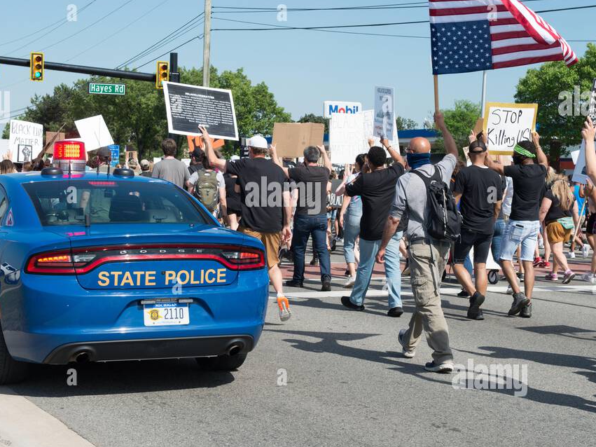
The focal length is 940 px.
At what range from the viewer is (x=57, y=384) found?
684 cm

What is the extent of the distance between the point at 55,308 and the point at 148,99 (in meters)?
74.8

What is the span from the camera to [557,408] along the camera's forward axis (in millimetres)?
6637

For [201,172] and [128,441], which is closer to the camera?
[128,441]

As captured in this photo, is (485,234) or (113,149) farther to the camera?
(113,149)

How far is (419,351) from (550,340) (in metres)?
1.61

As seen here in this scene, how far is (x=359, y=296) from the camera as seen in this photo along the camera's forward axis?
11.4 meters

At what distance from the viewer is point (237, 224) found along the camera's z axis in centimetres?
1229

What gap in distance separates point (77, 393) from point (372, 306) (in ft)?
18.9

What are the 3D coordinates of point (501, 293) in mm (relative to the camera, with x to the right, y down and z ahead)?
(2892, 1003, 13442)

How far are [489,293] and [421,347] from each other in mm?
4867

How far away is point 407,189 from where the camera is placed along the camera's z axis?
322 inches

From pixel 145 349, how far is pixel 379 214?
18.2 feet

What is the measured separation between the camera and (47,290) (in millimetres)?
6004

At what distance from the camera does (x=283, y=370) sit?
24.9 feet

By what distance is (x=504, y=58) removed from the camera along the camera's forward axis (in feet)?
38.8

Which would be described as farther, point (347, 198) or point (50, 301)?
point (347, 198)

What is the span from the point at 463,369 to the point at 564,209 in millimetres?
7626

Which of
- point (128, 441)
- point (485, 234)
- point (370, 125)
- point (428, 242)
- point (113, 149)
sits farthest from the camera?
point (113, 149)

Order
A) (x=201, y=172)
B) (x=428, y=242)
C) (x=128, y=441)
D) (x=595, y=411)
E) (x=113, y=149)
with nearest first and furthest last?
(x=128, y=441), (x=595, y=411), (x=428, y=242), (x=201, y=172), (x=113, y=149)

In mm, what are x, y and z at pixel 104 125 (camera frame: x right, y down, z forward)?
(-3809, -1918, 18420)

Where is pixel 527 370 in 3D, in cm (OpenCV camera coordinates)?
(192, 123, 790)

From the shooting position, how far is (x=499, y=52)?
11881 mm
